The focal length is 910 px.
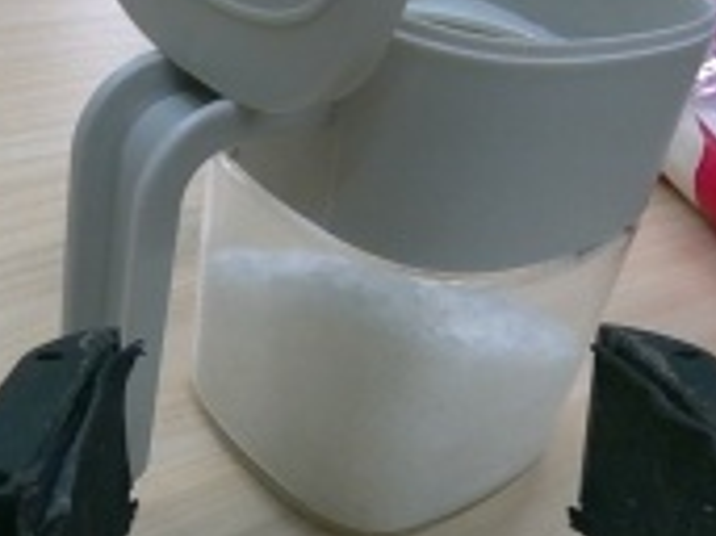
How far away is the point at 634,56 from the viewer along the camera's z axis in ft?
0.451

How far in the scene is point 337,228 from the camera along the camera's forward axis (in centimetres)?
14.7

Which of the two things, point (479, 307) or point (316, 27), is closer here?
point (316, 27)

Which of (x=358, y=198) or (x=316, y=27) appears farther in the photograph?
(x=358, y=198)

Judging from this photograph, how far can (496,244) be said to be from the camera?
0.144 m

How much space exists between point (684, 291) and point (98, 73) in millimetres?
231

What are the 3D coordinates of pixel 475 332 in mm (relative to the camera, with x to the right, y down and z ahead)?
(20, 11, 159)

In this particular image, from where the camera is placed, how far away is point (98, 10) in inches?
16.51

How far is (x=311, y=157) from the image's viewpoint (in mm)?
144

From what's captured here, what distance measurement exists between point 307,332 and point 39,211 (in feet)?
0.449

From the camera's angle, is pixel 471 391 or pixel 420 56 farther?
pixel 471 391

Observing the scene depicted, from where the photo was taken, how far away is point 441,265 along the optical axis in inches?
5.68

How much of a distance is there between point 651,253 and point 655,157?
0.152 meters

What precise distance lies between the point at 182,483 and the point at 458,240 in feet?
0.278

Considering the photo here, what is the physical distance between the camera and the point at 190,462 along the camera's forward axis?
193 mm

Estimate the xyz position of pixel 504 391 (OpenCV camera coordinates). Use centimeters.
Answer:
(2.7, 2.3, 17.1)

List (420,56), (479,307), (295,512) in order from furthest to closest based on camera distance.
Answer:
(295,512) → (479,307) → (420,56)

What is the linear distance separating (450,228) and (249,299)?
49 millimetres

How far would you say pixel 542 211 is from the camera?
0.144 m

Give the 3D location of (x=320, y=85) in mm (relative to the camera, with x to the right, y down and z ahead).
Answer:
(-5, -22, 114)

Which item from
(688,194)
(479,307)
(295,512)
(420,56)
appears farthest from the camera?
(688,194)

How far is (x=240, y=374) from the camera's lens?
0.183 metres

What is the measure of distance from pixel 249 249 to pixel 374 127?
4.3 cm
